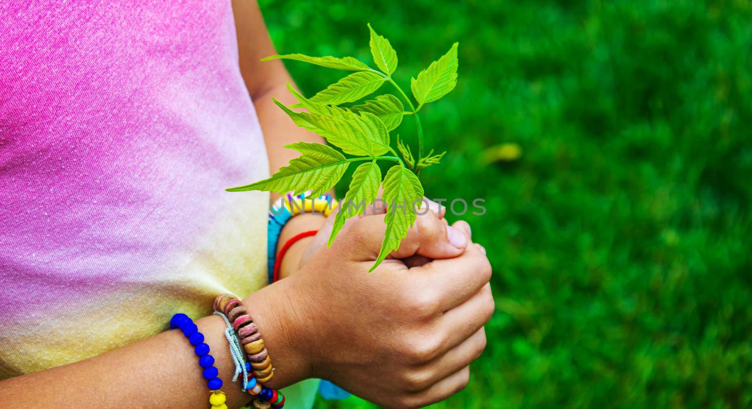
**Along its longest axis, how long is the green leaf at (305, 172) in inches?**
Looks like 2.0 inches.

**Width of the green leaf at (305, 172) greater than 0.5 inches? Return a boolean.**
True

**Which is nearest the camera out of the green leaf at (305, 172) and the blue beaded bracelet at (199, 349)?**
It's the green leaf.

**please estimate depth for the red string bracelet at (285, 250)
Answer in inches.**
Its depth is about 22.2 inches.

